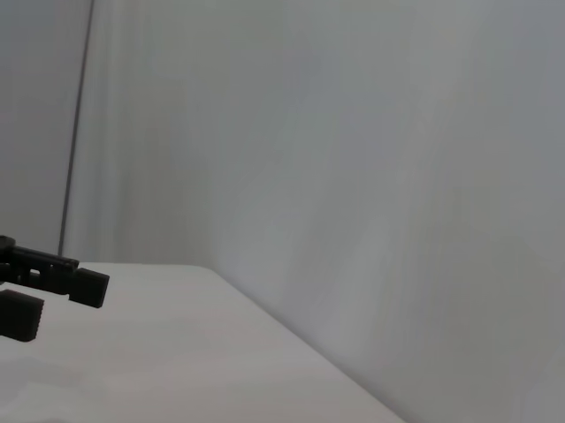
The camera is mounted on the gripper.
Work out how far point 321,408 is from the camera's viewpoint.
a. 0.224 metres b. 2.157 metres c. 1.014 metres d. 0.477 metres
d.
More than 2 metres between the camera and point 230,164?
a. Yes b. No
b.
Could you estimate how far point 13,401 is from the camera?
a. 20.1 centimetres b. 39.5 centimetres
b.
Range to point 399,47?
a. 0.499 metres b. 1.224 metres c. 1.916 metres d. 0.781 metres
a.
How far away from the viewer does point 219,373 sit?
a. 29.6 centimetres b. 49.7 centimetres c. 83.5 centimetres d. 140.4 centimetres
b.
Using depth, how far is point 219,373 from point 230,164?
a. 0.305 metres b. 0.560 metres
a.
